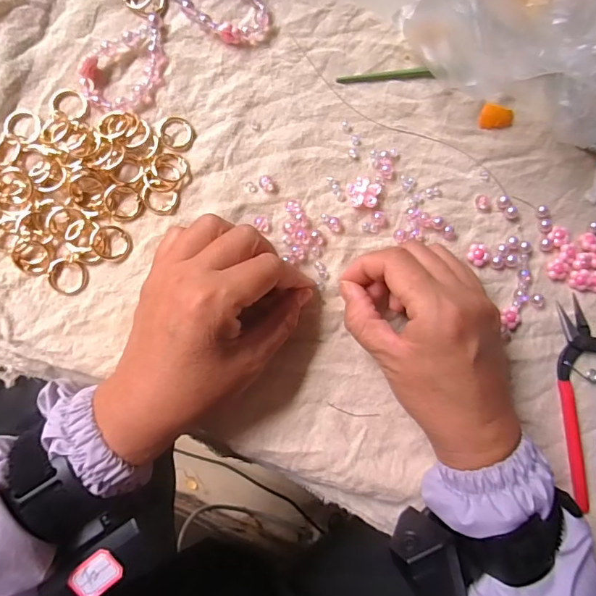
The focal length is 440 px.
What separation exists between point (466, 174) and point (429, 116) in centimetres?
5.1

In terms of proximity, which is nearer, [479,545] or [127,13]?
[479,545]

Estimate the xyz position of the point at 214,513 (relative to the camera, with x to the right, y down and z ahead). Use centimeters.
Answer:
(-13.9, 36.5, 78.1)

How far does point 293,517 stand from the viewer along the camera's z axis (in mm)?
809

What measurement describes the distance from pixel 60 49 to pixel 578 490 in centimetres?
47.0

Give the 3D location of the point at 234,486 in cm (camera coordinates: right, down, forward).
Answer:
(-10.9, 33.2, 80.8)

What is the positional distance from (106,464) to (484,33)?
0.31m

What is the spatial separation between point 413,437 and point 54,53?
0.35 meters

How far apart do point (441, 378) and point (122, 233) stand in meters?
0.22

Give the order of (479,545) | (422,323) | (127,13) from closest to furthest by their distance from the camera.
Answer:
1. (422,323)
2. (479,545)
3. (127,13)

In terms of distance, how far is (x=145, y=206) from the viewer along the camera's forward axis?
293mm

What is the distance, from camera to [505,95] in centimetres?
31.1

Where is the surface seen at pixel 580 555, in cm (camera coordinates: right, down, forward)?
(16.6, 15.0, 25.7)

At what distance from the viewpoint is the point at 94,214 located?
28.8 cm

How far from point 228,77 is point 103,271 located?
0.16m

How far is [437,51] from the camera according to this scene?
297 millimetres

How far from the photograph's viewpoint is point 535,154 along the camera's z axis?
31.7 centimetres

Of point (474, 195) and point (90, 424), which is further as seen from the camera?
point (474, 195)

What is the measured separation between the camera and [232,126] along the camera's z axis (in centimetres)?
29.6

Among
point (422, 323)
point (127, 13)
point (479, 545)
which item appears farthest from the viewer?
point (127, 13)

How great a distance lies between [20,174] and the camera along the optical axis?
0.28m

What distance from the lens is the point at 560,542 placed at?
0.846ft

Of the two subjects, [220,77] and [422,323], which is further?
[220,77]
